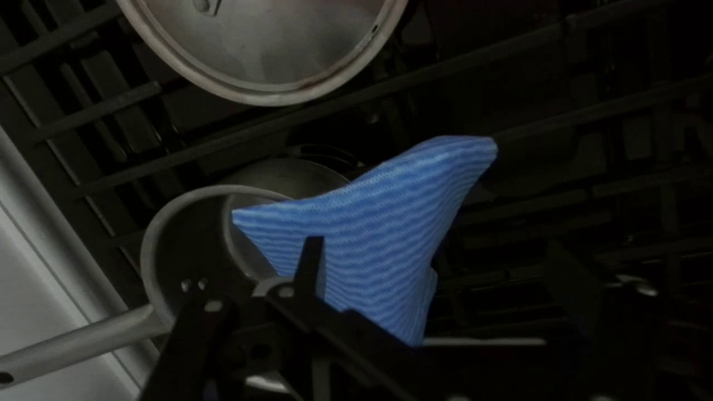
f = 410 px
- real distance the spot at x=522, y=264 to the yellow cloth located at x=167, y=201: No yellow cloth in this image.
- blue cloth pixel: x=367, y=228
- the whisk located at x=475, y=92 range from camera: No whisk visible.
